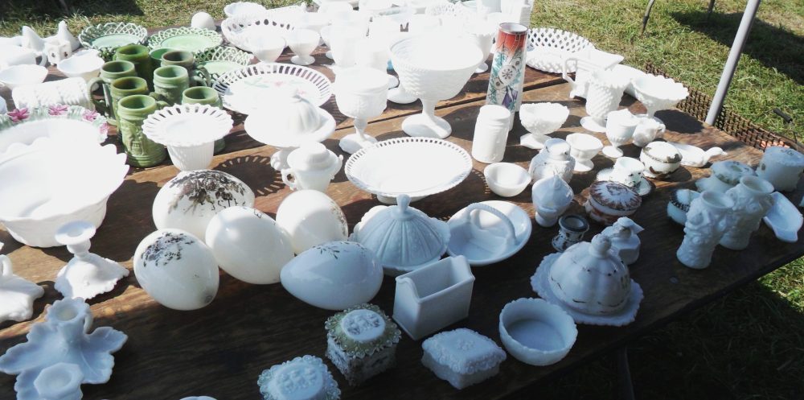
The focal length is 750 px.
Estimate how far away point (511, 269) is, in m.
1.18
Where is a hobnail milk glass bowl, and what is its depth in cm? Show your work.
Location: (433, 76)
Edges: (420, 136), (442, 36)
Size in the image = sqrt((442 - 420)^2 + (136 - 36)^2) = 102 px
Actual size ≈ 20.4 cm
Depth = focal length * actual size / size in the image = 750 * 20.4 / 102 = 150.0 cm
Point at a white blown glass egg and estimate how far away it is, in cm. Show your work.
Location: (334, 275)
Edges: (281, 278), (382, 273)
Size in the image = sqrt((382 - 281)^2 + (278 - 273)^2) = 101 px
Actual size ≈ 14.0 cm
Depth = focal length * actual size / size in the image = 750 * 14.0 / 101 = 104.0 cm
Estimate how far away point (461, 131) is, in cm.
154.7
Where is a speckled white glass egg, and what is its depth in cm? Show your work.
Location: (198, 200)
Edges: (152, 212), (247, 185)
Size in the image = sqrt((247 - 152)^2 + (212 - 185)^2) = 99 px
Actual size ≈ 14.9 cm
Depth = focal length * actual size / size in the image = 750 * 14.9 / 99 = 112.9 cm
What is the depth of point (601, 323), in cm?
107.4
